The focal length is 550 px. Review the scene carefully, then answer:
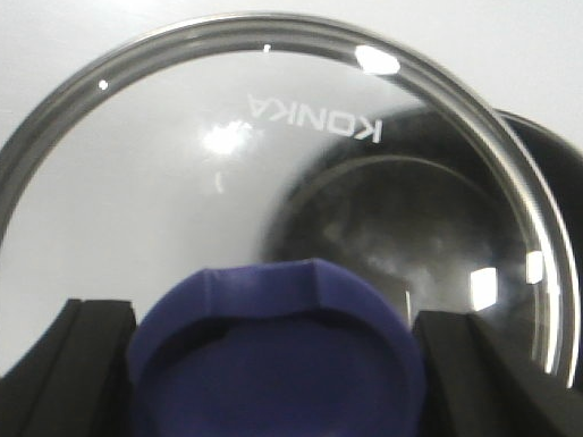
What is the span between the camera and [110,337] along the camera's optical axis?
0.095 metres

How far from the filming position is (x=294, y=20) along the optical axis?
0.171 m

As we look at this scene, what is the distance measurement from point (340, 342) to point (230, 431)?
0.024m

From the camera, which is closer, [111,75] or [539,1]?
[111,75]

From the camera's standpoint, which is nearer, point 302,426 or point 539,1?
point 302,426

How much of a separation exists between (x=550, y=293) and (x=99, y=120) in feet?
0.724

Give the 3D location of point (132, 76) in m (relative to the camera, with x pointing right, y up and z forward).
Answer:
(-0.049, 0.043, 0.169)

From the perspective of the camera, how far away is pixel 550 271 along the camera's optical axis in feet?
0.623

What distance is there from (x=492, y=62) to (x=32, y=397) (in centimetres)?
30.7

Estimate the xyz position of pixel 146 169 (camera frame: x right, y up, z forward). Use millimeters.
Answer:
(-78, 26, 296)

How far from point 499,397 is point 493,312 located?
0.420ft

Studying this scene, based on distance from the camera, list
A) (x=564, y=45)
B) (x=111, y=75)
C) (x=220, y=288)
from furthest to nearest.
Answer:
(x=564, y=45) → (x=111, y=75) → (x=220, y=288)

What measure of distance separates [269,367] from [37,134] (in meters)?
0.110

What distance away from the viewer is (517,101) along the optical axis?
32.2 cm

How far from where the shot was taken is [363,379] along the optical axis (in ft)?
0.310

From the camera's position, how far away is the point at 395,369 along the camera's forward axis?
3.68 inches

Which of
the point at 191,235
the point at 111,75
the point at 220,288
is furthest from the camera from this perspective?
the point at 191,235

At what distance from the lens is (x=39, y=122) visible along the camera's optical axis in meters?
0.162

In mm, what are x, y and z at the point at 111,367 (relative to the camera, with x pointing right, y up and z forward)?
(-29, -24, 91)

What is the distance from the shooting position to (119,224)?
0.979 feet

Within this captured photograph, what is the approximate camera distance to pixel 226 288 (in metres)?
0.092

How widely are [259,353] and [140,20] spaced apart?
0.260 m

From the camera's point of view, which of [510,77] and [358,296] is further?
[510,77]
